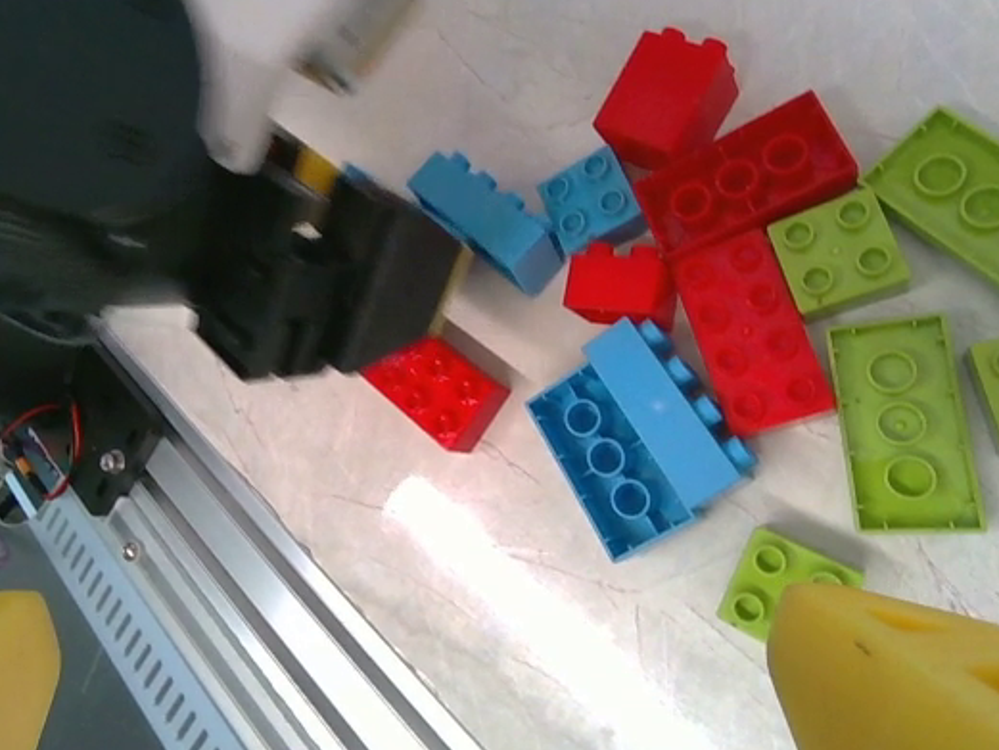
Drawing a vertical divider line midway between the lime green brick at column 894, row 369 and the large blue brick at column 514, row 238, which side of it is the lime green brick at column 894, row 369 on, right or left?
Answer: Right.
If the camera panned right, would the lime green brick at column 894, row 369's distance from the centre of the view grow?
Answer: No.
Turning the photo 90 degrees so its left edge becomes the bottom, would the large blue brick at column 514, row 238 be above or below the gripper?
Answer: Above.
